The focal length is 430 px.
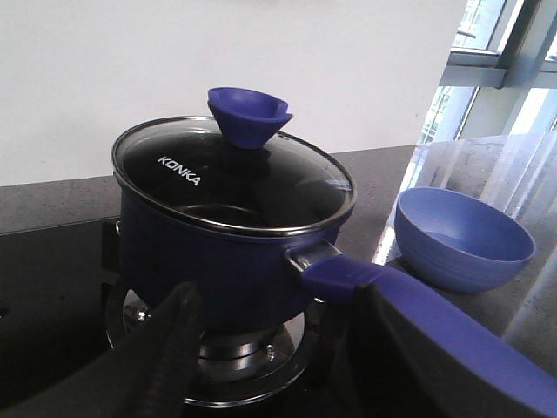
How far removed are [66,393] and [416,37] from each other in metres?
0.77

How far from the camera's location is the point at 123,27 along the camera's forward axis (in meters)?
0.47

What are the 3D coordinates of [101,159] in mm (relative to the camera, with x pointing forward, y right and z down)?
(528, -217, -39)

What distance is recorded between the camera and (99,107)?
49.4 cm

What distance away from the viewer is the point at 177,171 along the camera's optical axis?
10.17 inches

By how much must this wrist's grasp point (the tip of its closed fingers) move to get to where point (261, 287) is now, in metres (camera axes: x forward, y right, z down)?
(0.143, -0.010, 0.025)

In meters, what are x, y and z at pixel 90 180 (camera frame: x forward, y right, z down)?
(0.517, -0.226, -0.013)

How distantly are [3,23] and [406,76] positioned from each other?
1.987 ft

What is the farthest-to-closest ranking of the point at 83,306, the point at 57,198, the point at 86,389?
1. the point at 57,198
2. the point at 83,306
3. the point at 86,389

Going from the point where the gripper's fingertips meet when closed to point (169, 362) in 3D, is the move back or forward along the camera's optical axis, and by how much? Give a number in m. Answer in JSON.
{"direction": "back", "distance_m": 0.033}

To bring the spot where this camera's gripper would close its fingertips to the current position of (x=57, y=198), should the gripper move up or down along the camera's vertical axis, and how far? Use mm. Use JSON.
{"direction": "up", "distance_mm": 26}

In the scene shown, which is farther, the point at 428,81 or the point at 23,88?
the point at 428,81

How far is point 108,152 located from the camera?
528 millimetres

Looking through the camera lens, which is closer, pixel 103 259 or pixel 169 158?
pixel 169 158

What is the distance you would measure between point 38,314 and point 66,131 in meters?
0.23

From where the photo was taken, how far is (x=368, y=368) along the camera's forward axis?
0.10 meters

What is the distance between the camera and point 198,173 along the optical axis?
259 mm

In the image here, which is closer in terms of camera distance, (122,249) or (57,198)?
(122,249)

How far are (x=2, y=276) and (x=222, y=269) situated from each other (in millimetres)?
234

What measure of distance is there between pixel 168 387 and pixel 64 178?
49.5 centimetres

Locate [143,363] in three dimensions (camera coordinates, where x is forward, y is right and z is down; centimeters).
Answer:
(7.4, -2.3, 2.9)

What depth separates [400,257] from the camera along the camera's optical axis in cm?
51.3

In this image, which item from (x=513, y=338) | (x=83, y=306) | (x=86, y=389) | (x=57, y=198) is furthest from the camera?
(x=57, y=198)

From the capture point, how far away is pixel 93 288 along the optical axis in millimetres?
374

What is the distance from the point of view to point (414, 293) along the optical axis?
20.2 cm

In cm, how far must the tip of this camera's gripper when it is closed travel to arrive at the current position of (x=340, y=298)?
11.4

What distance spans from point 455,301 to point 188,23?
1.412ft
